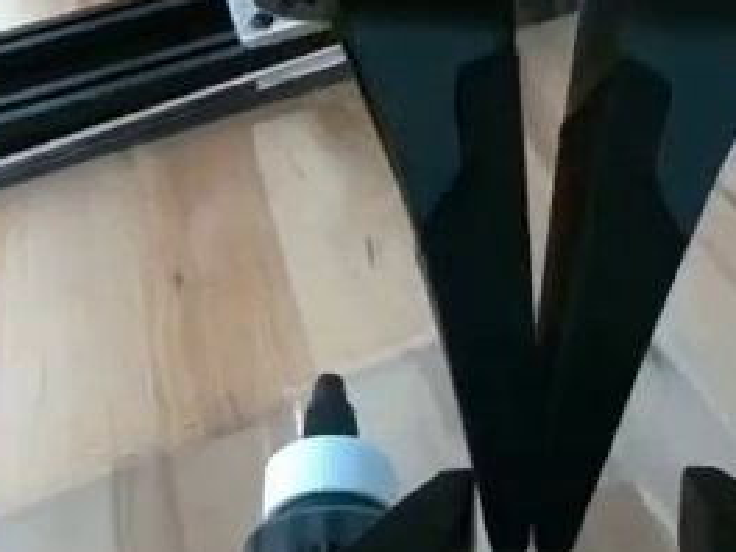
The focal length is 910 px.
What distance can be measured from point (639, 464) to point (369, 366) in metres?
0.078

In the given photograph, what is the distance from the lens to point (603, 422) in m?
0.091

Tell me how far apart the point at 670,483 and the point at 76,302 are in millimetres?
186

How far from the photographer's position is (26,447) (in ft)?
0.828

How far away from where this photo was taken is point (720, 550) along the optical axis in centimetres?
8.6

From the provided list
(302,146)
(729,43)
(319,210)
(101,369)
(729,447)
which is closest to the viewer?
(729,43)

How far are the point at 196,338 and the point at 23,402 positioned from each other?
49mm

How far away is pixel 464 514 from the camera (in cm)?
8.9

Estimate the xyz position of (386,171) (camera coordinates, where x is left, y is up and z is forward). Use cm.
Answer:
(-0.7, 3.4, 30.5)

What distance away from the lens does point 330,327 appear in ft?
0.851

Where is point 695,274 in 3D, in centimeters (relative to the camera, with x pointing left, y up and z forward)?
(-9.2, 0.1, 24.3)

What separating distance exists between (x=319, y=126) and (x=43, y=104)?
10.1cm

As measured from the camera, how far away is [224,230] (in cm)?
30.1

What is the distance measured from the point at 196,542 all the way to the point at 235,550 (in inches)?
0.42

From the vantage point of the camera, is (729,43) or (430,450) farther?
(430,450)

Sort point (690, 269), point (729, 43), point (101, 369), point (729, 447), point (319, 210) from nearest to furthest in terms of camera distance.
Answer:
point (729, 43) < point (729, 447) < point (690, 269) < point (101, 369) < point (319, 210)

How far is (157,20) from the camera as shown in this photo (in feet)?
1.252

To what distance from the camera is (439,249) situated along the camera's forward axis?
3.51 inches

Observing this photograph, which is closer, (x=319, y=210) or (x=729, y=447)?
(x=729, y=447)

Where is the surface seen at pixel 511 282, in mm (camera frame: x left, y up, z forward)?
(-14, -1, 90)

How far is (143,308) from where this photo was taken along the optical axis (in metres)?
0.282

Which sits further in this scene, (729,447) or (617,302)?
(729,447)

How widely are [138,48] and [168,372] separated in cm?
16.5
